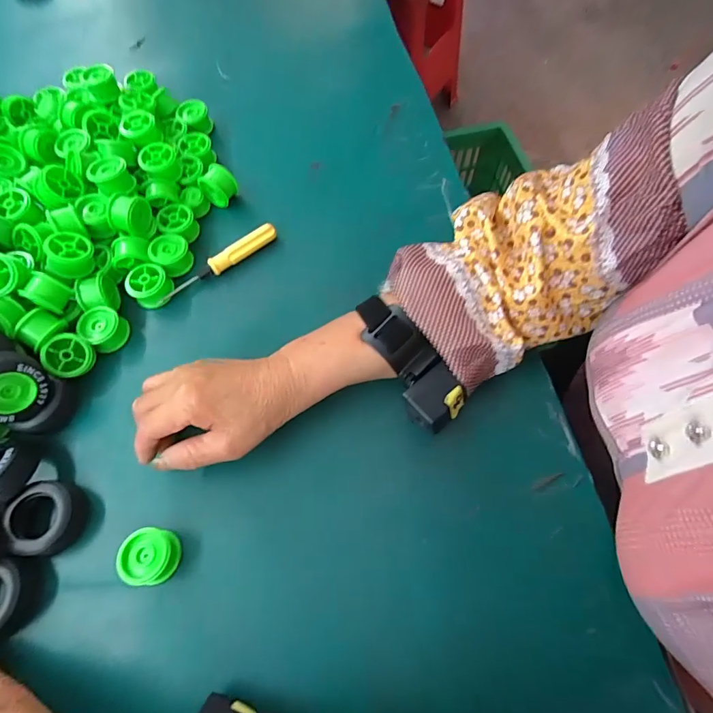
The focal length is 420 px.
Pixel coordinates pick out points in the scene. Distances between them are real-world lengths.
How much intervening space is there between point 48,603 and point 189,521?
3.93 inches

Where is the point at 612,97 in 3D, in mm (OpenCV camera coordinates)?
(929, -941, 1532)

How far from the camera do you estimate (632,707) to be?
252 mm

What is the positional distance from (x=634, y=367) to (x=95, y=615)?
375 mm

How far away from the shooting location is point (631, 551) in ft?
0.78

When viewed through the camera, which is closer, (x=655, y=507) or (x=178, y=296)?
(x=655, y=507)

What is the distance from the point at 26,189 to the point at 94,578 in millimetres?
329

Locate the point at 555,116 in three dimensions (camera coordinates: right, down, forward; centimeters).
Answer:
(72.7, -87.6, 153.8)

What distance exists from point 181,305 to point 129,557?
0.661 feet

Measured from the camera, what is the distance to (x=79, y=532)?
0.31m

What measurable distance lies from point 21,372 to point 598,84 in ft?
6.28

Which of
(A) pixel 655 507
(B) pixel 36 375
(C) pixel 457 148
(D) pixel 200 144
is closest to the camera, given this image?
(A) pixel 655 507

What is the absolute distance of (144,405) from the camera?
0.29m

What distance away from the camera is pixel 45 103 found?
16.87 inches

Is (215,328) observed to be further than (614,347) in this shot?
Yes

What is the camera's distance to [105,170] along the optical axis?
37.2 centimetres

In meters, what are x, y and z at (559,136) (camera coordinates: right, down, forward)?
(0.744, -0.804, 1.543)

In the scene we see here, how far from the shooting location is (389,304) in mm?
310

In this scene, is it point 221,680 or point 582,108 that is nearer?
point 221,680

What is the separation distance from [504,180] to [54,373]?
0.84 meters

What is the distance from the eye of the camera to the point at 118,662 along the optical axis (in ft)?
0.88

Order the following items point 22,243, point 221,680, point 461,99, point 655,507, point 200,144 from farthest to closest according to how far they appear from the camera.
point 461,99
point 200,144
point 22,243
point 221,680
point 655,507

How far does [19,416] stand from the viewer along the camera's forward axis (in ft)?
1.00
